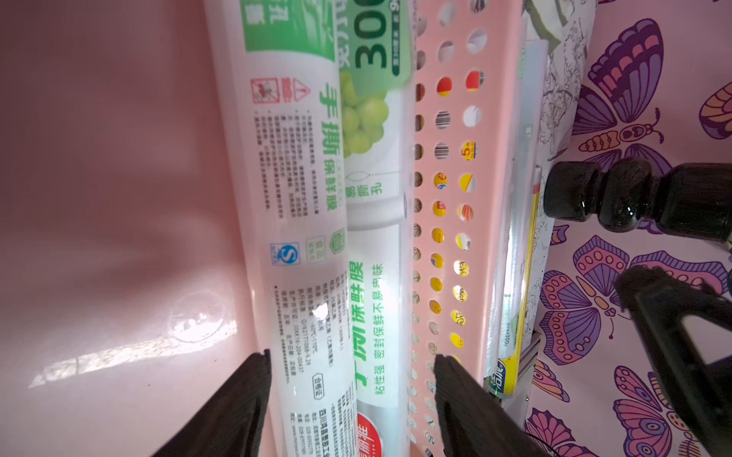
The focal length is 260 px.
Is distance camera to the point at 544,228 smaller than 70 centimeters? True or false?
true
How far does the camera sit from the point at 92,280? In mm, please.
Estimated at 97 millimeters.
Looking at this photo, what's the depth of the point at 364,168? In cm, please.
12.2 centimeters.
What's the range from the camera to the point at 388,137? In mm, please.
I'd say 120 millimeters.
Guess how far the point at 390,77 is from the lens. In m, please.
Depth: 0.114 meters.
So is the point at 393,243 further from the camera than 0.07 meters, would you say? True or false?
true
